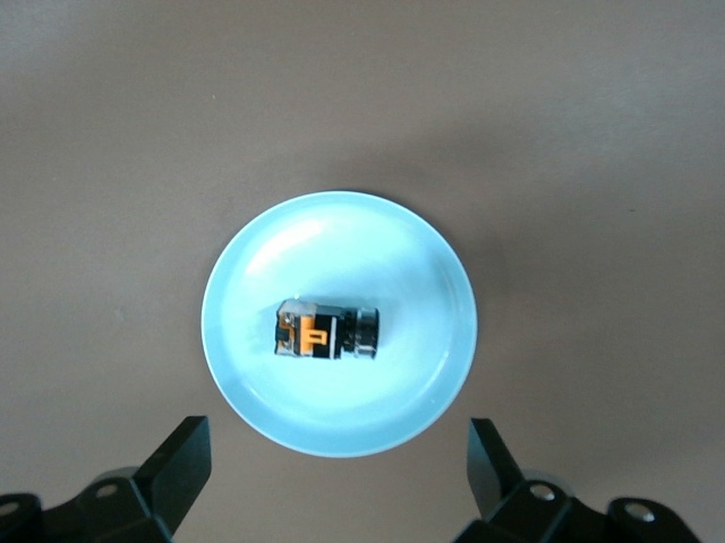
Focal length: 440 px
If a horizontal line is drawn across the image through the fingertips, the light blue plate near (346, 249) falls above it.
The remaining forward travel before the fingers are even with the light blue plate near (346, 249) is 13.8 centimetres.
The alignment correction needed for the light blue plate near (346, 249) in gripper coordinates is 0.3 centimetres left and 6.8 centimetres up.
